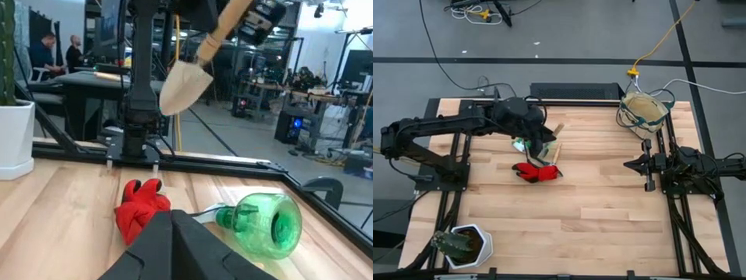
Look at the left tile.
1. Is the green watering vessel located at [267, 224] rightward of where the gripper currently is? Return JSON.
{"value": true}
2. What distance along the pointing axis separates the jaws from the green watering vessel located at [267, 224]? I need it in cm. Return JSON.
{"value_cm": 27.0}
